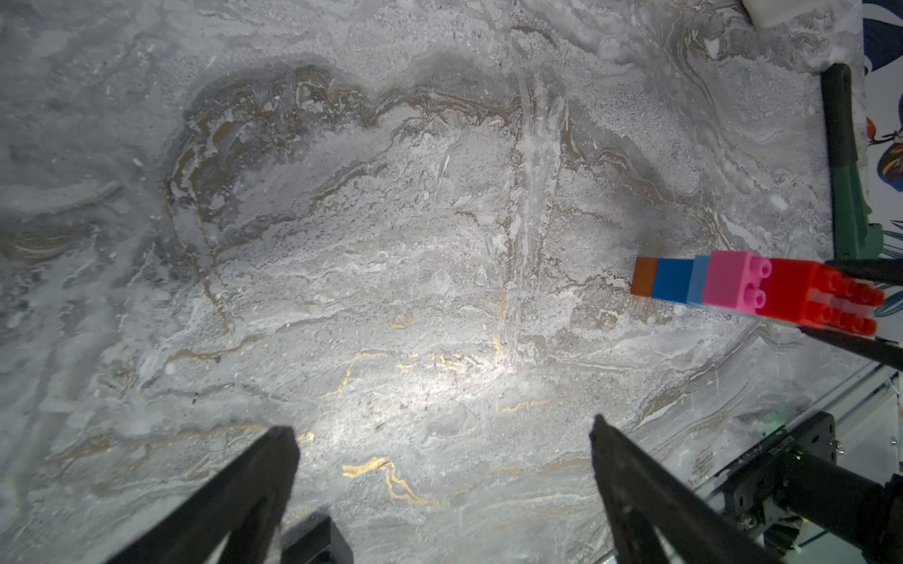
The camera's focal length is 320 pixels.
### what's the in-plane offset to the pink block at (738, 269) from the tool tip's line
No need to be exact. Answer in a sentence.
Go 0.17 metres right and 0.00 metres up.

### At what distance from the camera does the pink block at (738, 269) appear? No need to be exact. Tell me briefly.
Maybe 0.18 metres.

